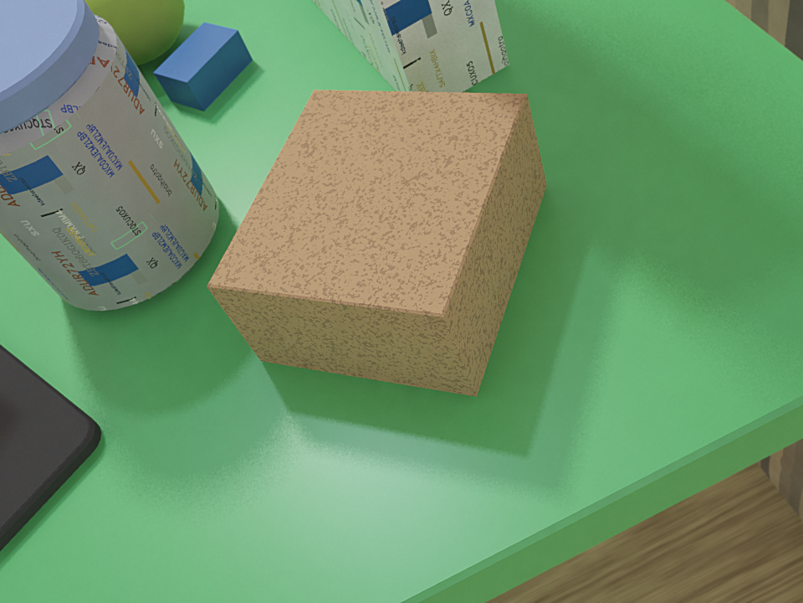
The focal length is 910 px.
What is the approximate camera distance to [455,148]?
346 millimetres

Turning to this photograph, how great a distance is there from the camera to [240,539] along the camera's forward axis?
333 mm

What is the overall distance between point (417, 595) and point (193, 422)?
0.406 feet

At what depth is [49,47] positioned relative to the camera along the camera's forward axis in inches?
13.30

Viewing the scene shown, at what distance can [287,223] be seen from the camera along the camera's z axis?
0.35 metres

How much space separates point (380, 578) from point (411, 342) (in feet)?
0.27

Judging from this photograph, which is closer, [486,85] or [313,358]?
[313,358]

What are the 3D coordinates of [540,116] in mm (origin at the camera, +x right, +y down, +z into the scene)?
(65, -86, 422)

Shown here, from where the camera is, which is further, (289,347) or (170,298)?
(170,298)

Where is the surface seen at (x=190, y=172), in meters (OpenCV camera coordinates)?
(-0.096, -0.058, 0.411)

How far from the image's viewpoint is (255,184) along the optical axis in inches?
17.68

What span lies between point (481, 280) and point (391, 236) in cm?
3.6

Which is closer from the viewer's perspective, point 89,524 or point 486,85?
point 89,524

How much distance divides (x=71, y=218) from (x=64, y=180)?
0.75 inches

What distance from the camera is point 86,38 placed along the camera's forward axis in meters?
0.35

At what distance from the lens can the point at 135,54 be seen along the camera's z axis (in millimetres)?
515

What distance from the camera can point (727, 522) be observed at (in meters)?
1.10
